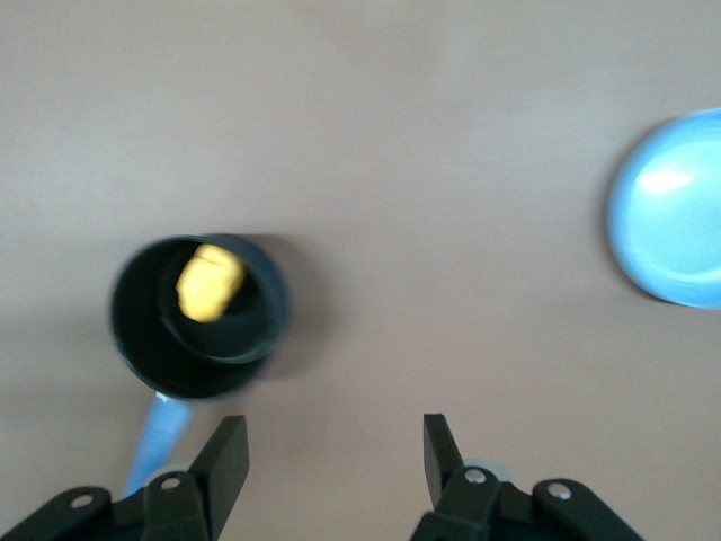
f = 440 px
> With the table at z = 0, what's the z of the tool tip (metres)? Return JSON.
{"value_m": 0.332}
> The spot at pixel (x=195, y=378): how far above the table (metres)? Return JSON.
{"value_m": 0.050}
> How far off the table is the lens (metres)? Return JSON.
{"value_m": 0.481}
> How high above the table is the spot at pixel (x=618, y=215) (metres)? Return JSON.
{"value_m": 0.018}
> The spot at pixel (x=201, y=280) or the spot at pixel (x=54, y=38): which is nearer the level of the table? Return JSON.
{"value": "spot at pixel (x=54, y=38)"}
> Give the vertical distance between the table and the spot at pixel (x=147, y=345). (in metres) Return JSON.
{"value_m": 0.059}
